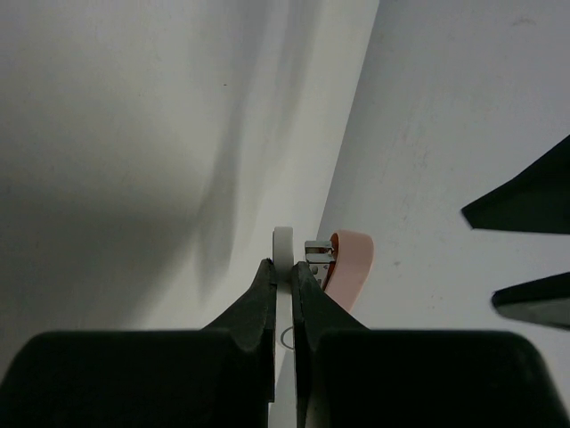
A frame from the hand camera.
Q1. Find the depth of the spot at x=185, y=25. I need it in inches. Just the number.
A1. 4.1

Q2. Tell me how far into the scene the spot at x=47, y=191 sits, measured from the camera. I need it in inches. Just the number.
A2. 3.0

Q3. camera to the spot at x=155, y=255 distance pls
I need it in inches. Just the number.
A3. 4.9

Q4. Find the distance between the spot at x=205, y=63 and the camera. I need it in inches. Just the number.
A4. 4.7

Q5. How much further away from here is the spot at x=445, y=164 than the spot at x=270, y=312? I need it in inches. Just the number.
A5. 17.7

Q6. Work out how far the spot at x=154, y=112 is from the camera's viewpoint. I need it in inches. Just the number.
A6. 4.1

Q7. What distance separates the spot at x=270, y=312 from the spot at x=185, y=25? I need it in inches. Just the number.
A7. 3.5

